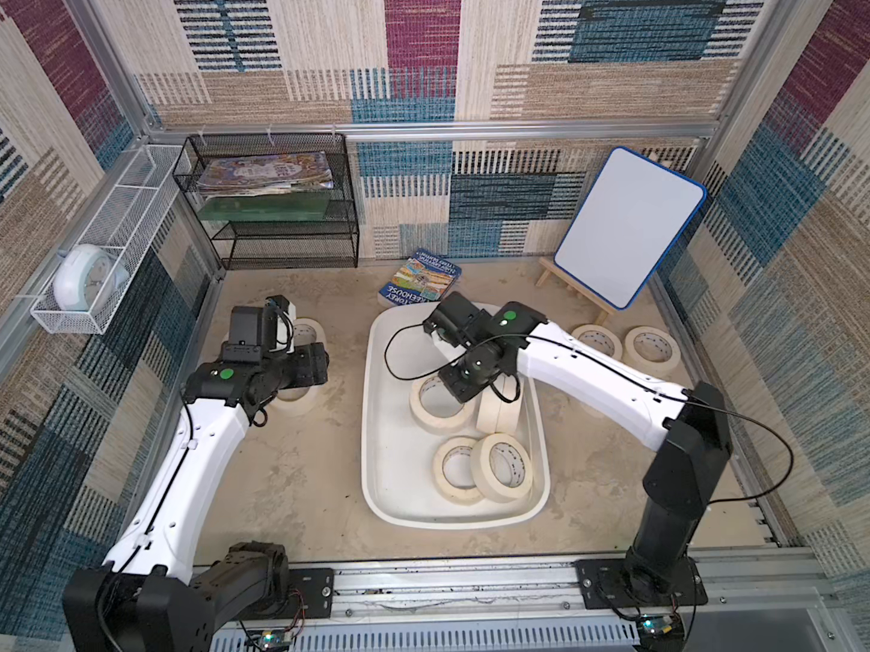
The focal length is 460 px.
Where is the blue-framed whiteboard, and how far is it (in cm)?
(635, 207), 86.7 cm
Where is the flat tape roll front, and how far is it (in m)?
(456, 494), 0.819 m
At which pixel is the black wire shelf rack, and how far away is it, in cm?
(306, 219), 95.5 cm
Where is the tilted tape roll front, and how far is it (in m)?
(501, 469), 0.875 m
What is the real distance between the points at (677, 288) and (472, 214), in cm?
56.2
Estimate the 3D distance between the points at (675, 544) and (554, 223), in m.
0.812
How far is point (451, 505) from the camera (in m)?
0.827
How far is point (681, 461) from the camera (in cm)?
44.1
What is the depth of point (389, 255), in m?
1.266
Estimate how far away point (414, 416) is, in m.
0.780
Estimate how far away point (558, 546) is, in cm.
79.6
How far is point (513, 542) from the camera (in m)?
0.798
